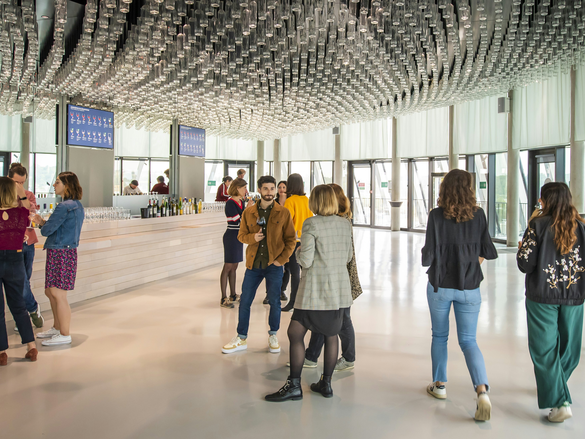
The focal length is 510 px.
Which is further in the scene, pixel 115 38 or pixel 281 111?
pixel 281 111

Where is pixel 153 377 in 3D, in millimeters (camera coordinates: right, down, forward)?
(-1075, 1238, 4093)

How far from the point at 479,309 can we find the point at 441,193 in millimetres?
782

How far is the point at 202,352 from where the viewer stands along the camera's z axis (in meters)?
4.77

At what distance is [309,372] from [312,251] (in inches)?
50.7

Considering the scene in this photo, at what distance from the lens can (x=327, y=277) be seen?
335cm

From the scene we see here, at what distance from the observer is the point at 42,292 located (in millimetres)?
6531

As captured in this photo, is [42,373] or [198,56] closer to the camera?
[42,373]

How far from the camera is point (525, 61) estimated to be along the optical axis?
8640 mm

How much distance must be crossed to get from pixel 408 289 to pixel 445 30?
13.3ft

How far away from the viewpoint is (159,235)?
8.83 m

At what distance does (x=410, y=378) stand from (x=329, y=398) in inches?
29.0

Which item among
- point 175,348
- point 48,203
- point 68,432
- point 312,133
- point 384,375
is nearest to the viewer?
point 68,432

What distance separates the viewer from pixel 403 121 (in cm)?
1823

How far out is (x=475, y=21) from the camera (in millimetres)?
7172

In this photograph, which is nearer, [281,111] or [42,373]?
[42,373]

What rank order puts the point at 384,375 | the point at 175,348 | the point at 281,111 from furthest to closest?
1. the point at 281,111
2. the point at 175,348
3. the point at 384,375

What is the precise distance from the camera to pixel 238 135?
18.3m

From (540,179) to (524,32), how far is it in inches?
266

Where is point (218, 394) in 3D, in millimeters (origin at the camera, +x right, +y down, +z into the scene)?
(-520, 1250, 3693)

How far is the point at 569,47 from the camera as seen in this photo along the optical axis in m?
7.50

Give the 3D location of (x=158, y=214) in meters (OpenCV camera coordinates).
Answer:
(-2.59, -0.09, 10.23)

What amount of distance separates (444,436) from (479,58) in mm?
7453
